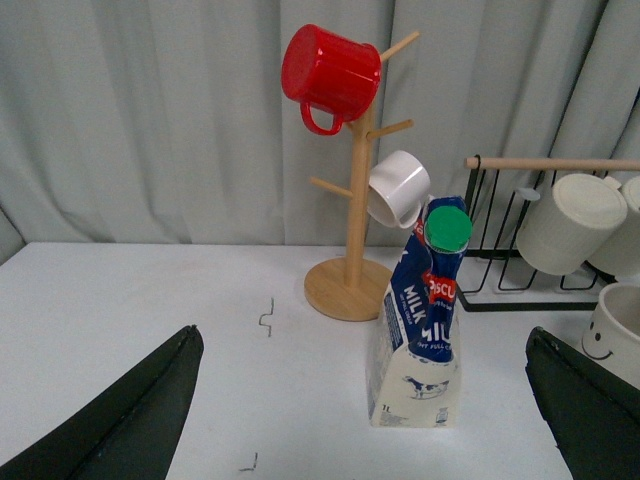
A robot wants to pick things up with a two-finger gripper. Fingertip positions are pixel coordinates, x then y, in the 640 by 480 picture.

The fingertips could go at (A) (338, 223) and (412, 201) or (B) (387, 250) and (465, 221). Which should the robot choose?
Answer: B

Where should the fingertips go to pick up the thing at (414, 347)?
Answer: [[397, 255], [482, 233]]

